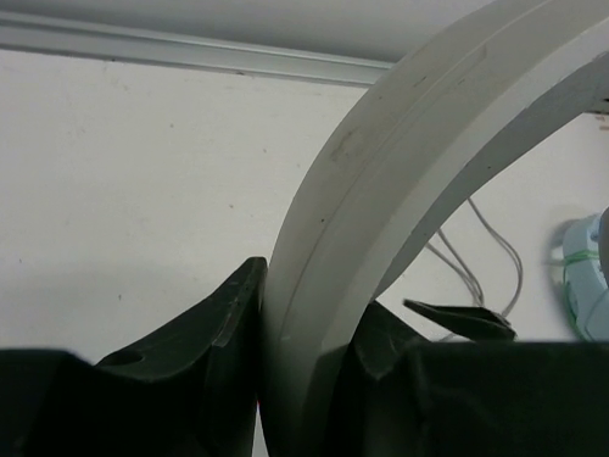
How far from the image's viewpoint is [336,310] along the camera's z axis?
83 millimetres

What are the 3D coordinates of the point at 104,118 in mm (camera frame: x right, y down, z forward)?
(-206, -113, 482)

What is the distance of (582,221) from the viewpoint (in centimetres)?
65.6

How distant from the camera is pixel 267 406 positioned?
100 mm

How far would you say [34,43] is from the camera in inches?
19.05

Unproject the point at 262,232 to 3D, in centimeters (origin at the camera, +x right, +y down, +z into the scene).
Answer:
(-4.6, 0.3, 51.4)

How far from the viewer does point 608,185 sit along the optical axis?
76.7 cm

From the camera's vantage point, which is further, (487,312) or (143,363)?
(487,312)

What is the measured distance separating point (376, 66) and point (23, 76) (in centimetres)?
43.7

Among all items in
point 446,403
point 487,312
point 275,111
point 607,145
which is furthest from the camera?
point 607,145

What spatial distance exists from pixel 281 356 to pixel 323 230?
26 mm

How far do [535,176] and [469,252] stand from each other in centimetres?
19.5

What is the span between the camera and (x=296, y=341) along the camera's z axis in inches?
3.48

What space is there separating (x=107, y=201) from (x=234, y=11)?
274 millimetres

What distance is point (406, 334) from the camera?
0.084 m

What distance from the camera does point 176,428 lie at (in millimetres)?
58

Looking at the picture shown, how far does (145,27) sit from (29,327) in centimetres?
35.8

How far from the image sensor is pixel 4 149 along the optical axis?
0.439 meters

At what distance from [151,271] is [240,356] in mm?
386

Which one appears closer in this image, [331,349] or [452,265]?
[331,349]

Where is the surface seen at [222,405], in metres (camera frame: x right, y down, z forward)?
(-0.014, 0.031, 0.083)

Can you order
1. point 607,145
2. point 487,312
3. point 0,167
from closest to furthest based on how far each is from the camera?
point 487,312
point 0,167
point 607,145

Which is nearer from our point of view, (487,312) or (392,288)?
(487,312)
